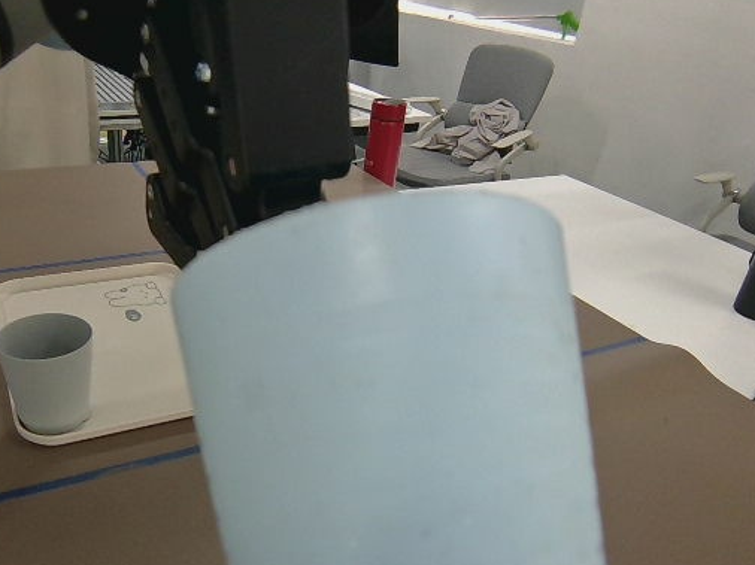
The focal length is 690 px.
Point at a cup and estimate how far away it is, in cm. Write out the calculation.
Location: (51, 403)
Opposite edges: (43, 313), (43, 434)
Span in the image = 434 - 313 = 121 px
Real span ≈ 10.3 cm
Distance from the camera = focal length × real span / span in the image = 690 × 10.3 / 121 = 58.7 cm
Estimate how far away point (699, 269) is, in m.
1.267
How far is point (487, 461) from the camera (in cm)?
12.1
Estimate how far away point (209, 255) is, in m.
0.132
